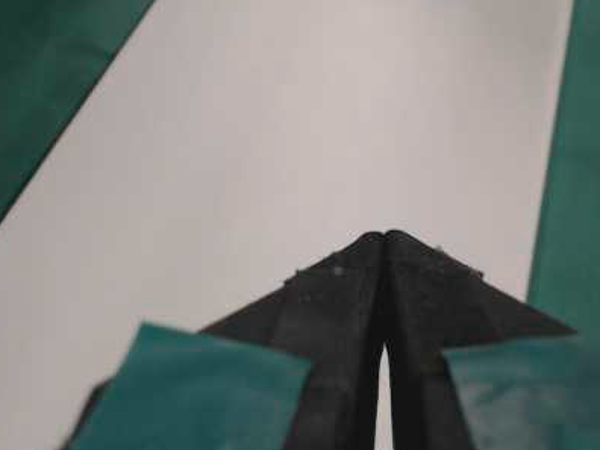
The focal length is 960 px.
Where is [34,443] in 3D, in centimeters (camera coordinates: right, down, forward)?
(-9.0, 7.4, 33.2)

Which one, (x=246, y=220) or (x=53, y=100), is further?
(x=53, y=100)

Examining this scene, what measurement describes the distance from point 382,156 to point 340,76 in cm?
6.2

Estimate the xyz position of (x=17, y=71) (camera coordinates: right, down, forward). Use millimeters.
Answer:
(-139, -75, 482)

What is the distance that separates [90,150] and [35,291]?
0.275ft

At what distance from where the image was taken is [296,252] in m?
0.39

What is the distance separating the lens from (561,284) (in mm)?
388

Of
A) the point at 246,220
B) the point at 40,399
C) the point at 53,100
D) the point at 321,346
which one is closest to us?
the point at 321,346

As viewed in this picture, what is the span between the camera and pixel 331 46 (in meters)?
0.50

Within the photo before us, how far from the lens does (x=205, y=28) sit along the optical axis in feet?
1.66

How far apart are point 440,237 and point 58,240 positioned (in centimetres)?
15.7

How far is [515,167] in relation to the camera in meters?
0.43

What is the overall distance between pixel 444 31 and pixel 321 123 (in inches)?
4.07

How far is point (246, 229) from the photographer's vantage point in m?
0.40

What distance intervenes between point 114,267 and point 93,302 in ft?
0.06

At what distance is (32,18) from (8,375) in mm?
232

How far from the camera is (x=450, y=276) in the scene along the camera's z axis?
0.393ft

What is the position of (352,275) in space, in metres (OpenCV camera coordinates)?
(0.007, 0.006, 0.121)

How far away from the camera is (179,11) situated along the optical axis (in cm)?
51.8

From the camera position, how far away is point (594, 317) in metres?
0.38

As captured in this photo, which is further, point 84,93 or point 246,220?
point 84,93

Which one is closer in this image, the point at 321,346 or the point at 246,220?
the point at 321,346

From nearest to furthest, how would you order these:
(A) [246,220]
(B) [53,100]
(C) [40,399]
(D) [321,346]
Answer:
(D) [321,346] < (C) [40,399] < (A) [246,220] < (B) [53,100]
